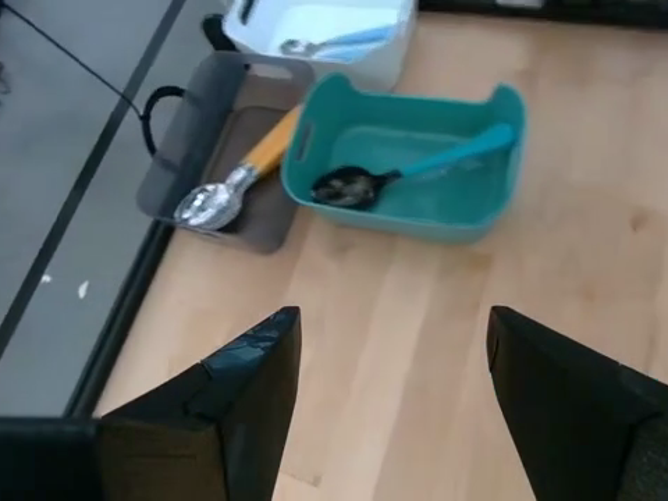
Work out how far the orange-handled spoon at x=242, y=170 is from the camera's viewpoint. 50.6 cm
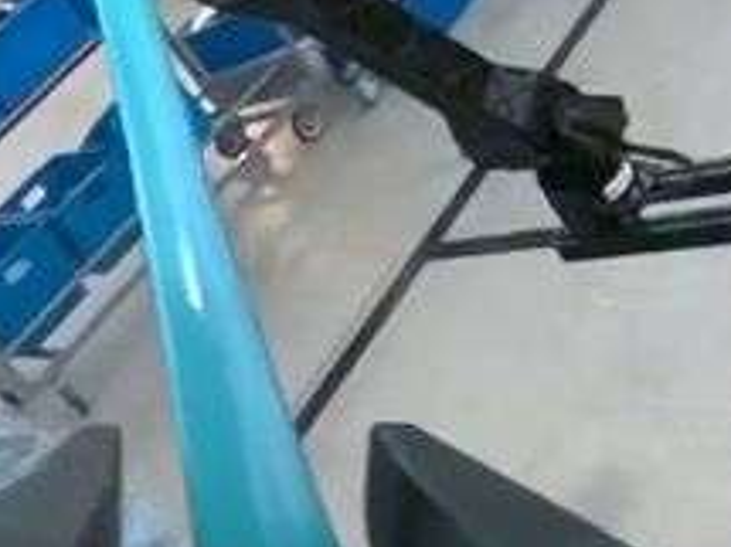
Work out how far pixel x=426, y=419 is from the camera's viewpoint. 246.8 cm
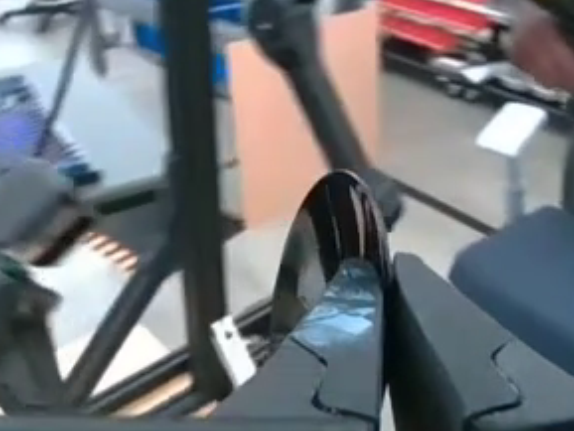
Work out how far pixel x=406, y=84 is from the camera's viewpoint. 376.8 cm
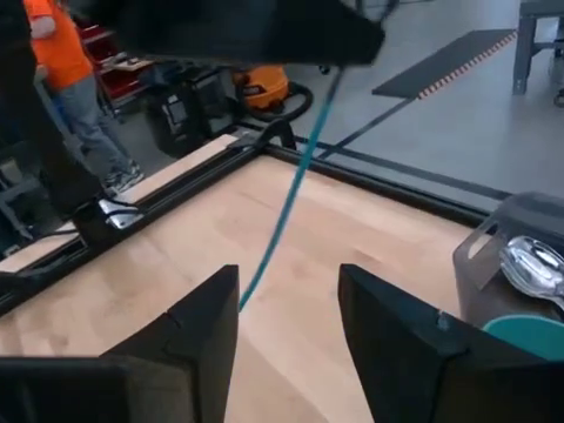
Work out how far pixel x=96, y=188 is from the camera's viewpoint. 61.8 cm
